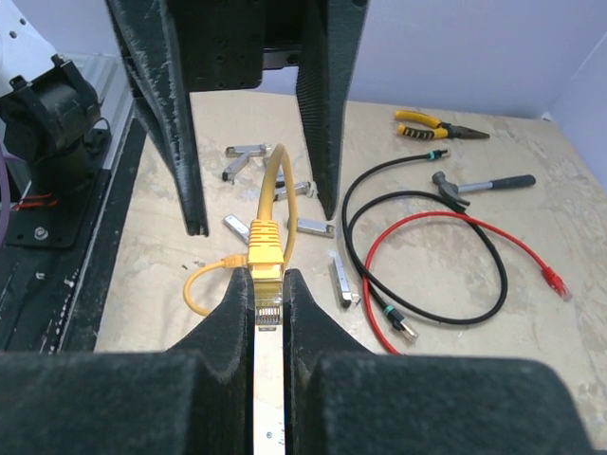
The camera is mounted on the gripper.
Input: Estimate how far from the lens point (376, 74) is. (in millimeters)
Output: I'd estimate 720 millimeters.
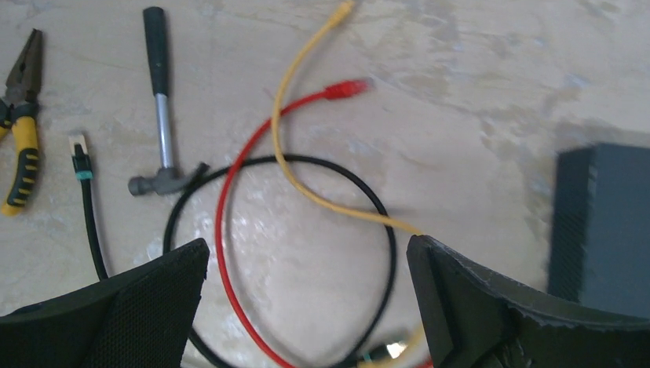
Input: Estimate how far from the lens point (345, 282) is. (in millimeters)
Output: I'd estimate 290 millimeters.
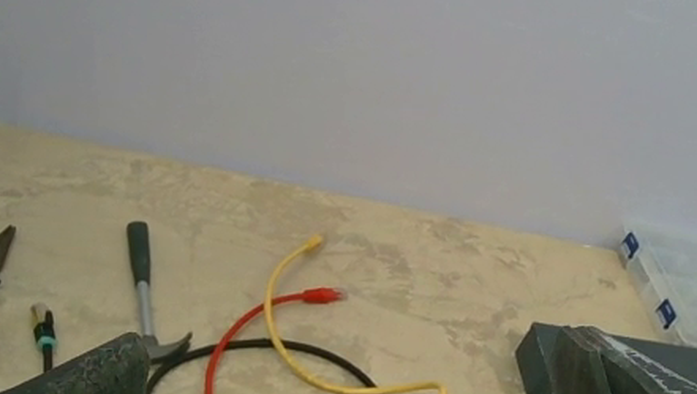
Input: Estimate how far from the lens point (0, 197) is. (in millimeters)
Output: I'd estimate 648 millimeters.
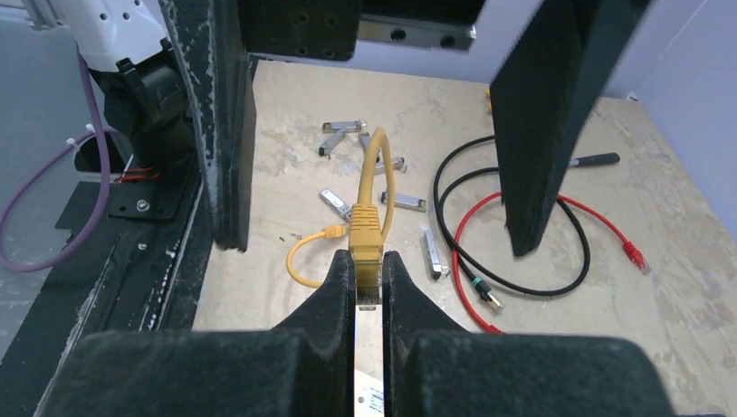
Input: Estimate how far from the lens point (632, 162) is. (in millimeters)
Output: I'd estimate 622 millimeters.
